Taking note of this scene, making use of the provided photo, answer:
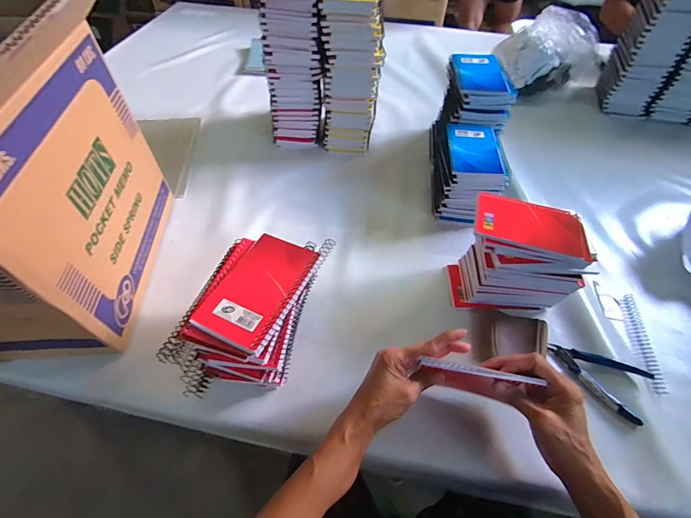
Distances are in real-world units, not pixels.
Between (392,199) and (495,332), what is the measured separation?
0.314 meters

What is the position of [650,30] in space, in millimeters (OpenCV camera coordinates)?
(636, -477, 716)

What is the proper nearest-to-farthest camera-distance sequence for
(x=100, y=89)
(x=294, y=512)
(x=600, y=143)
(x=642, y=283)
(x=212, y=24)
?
1. (x=294, y=512)
2. (x=100, y=89)
3. (x=642, y=283)
4. (x=600, y=143)
5. (x=212, y=24)

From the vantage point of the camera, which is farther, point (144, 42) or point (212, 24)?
point (212, 24)

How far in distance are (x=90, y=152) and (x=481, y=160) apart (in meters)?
0.550

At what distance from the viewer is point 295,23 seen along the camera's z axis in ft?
1.814

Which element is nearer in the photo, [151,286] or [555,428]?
[555,428]

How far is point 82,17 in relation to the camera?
0.389 meters

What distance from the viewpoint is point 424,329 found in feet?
1.637

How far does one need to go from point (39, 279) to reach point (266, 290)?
21.2 centimetres

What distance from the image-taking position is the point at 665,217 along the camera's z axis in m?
0.661

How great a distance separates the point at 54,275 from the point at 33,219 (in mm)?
59

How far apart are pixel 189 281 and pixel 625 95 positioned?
41.64 inches

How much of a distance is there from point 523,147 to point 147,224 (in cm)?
89.6

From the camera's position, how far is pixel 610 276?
574 millimetres

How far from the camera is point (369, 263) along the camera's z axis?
1.921 feet

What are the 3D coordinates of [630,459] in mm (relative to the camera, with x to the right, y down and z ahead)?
(342, 240, 410)

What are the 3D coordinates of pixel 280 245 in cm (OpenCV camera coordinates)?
(-7.6, -1.6, 40.3)

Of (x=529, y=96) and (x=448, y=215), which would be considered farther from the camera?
(x=529, y=96)

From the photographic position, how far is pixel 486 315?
0.506 meters

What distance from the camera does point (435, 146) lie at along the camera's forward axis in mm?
763

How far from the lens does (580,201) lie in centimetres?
68.8

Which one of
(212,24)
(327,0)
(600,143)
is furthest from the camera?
(212,24)
